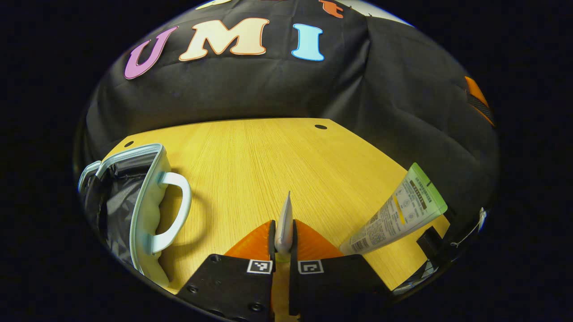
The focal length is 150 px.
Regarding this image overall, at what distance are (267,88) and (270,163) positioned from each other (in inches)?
15.61

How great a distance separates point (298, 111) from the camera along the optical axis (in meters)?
0.628

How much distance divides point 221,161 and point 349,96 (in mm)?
683

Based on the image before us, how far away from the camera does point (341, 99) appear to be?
24.66 inches

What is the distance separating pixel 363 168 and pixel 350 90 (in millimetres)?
534

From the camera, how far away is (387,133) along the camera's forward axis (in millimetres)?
668

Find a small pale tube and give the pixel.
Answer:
[284, 221]

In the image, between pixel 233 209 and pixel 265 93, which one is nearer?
pixel 233 209

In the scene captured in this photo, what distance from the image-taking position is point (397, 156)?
669 millimetres

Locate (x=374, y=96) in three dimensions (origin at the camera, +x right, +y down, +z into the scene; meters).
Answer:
(0.461, -0.401, 0.571)

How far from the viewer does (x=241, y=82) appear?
45.7cm

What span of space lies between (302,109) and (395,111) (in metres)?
0.536

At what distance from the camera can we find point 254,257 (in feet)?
0.243

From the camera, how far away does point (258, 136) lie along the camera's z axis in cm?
43.5

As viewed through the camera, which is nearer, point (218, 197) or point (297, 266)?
point (297, 266)

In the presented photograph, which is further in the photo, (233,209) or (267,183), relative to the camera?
(267,183)

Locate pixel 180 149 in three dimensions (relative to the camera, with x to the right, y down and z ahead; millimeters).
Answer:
(-303, -45, 326)

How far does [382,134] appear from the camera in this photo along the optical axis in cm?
68.3
